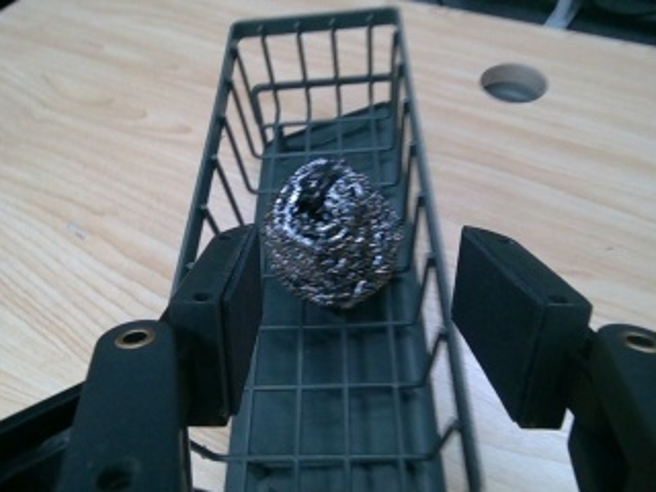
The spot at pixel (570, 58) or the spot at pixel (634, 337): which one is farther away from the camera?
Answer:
the spot at pixel (570, 58)
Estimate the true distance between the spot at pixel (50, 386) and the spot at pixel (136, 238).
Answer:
10.0 centimeters
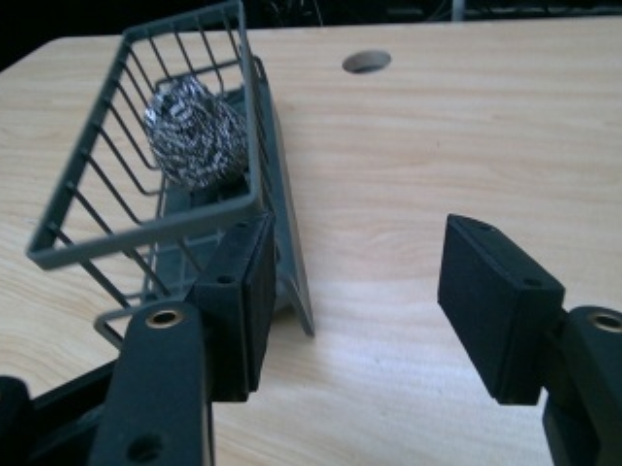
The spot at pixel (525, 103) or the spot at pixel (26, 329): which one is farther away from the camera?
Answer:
the spot at pixel (525, 103)
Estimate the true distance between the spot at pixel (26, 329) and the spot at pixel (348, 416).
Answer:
21.7 centimeters
